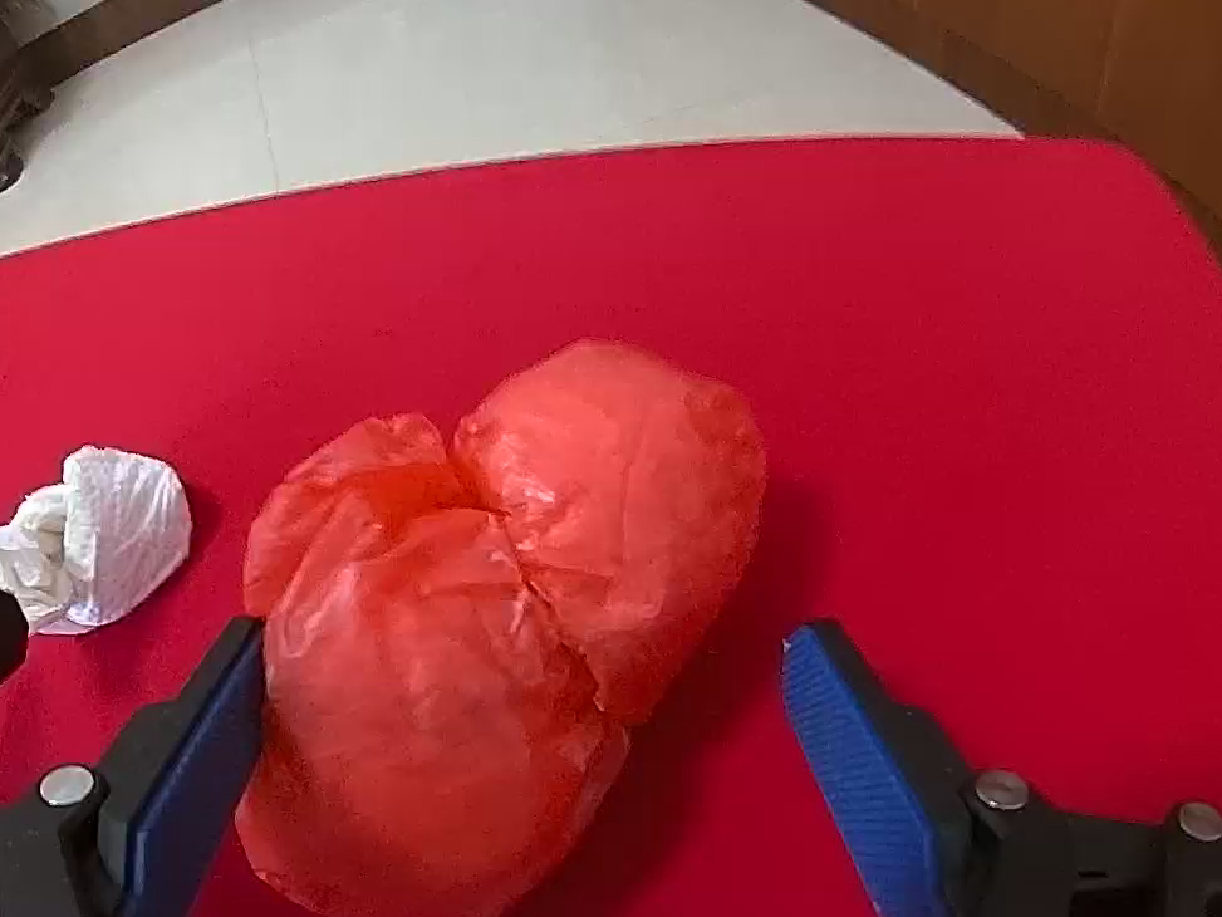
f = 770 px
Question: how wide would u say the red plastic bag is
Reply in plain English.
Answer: For the red plastic bag, the width is 6 centimeters.

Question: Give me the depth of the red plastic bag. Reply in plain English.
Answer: The red plastic bag has a depth from the camera of 9 centimeters.

